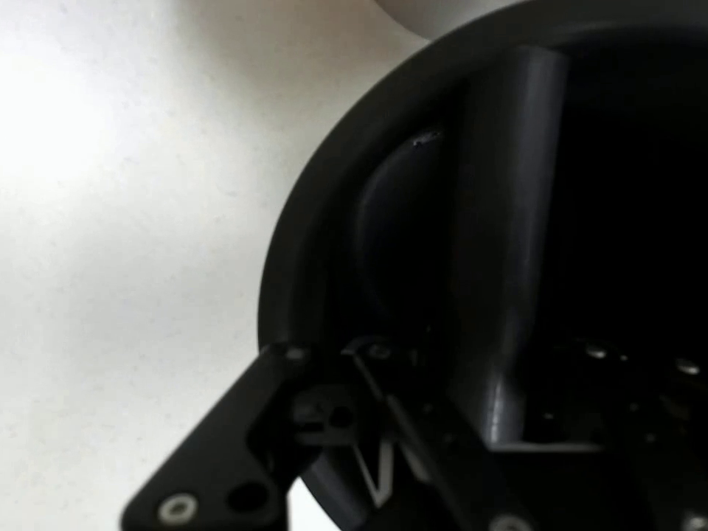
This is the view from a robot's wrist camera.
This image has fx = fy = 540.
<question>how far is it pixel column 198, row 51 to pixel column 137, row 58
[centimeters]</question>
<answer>3.7 centimeters</answer>
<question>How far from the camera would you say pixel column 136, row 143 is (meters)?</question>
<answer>0.354 meters</answer>
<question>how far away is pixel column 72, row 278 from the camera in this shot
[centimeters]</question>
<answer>37.2 centimeters</answer>
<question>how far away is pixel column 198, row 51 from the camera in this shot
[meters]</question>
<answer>0.342 meters</answer>
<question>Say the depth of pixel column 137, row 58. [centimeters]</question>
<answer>34.3 centimeters</answer>
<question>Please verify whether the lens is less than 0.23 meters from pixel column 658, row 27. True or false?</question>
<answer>True</answer>
